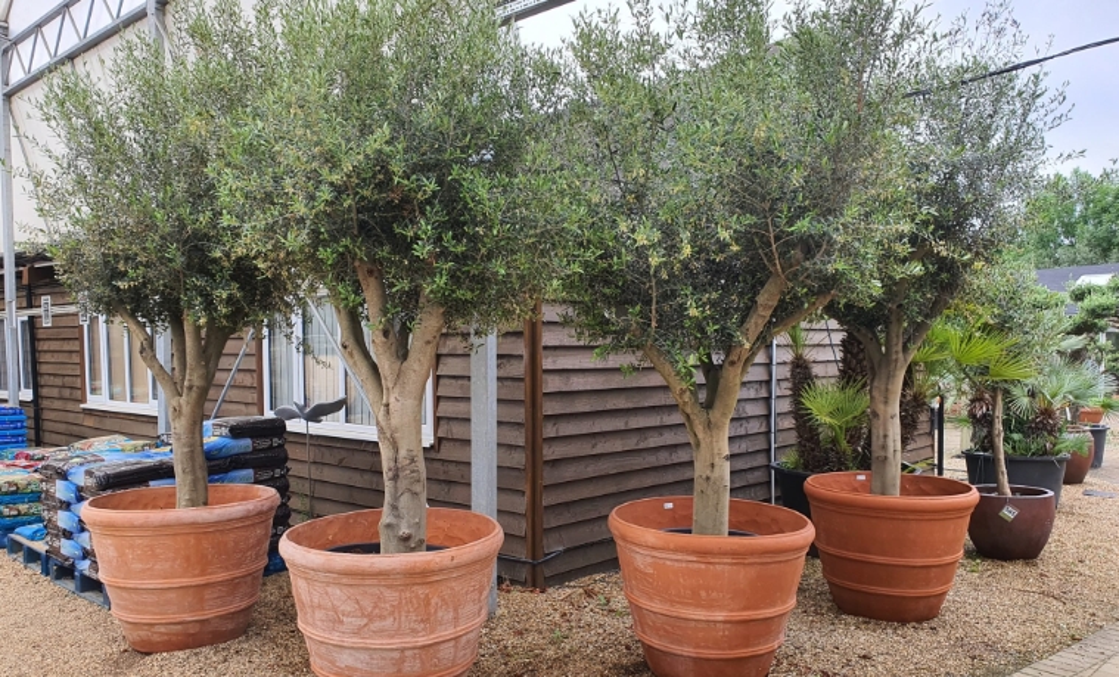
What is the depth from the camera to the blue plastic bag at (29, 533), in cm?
539.8
